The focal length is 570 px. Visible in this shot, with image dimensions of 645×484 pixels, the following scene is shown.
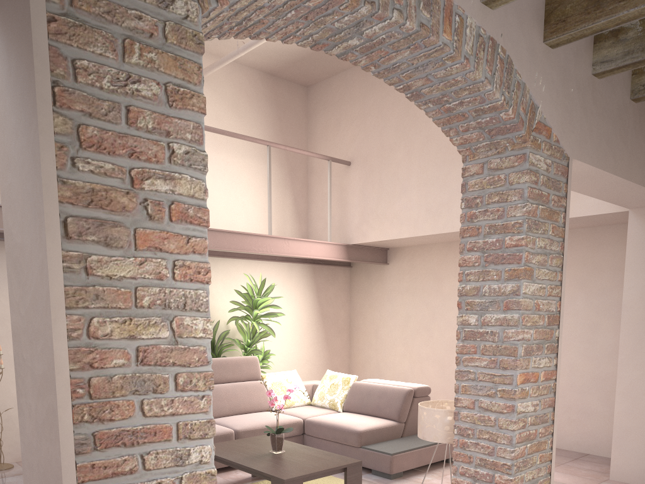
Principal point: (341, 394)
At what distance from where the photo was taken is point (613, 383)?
553cm

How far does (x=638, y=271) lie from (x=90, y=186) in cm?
436

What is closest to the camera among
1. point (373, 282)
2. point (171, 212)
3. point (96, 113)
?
point (96, 113)

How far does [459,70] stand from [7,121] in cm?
180

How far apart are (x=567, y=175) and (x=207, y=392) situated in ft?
7.88

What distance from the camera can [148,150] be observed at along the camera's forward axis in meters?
1.52

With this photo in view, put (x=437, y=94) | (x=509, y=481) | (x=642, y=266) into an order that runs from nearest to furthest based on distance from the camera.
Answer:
(x=437, y=94)
(x=509, y=481)
(x=642, y=266)

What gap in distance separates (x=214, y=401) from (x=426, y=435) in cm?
270

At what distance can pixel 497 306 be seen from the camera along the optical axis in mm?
2991

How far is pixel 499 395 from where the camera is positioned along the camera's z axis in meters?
3.03

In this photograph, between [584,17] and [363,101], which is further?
[363,101]

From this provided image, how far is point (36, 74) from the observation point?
4.34 feet

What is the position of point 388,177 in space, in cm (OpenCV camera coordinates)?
(53, -246, 647)

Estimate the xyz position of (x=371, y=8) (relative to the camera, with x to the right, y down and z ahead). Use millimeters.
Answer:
(106, -1354, 2003)

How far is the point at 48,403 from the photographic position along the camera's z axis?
4.87 ft

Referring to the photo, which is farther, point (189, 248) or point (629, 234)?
point (629, 234)

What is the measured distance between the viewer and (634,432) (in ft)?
15.4

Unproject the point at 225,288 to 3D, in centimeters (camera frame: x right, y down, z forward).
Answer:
(-136, -124, 672)

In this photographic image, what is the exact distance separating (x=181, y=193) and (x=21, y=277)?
1.62 feet

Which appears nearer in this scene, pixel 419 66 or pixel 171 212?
pixel 171 212

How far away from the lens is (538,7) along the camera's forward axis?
2.70 metres

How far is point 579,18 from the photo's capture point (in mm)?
2628

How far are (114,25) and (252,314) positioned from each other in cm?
481
